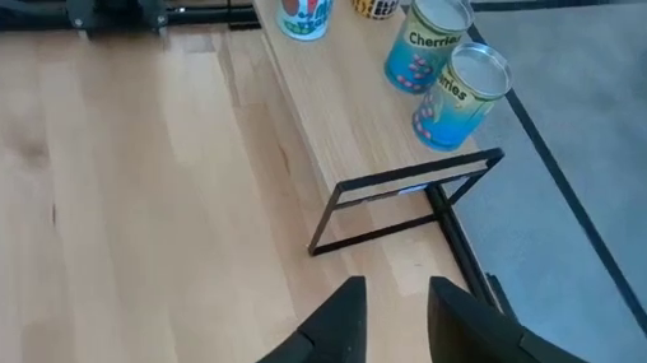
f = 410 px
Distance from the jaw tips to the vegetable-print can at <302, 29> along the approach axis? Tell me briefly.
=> Roughly 43.1 centimetres ahead of the tips.
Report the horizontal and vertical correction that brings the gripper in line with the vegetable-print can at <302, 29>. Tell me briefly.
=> Adjust 6.8 centimetres to the left and 10.2 centimetres up.
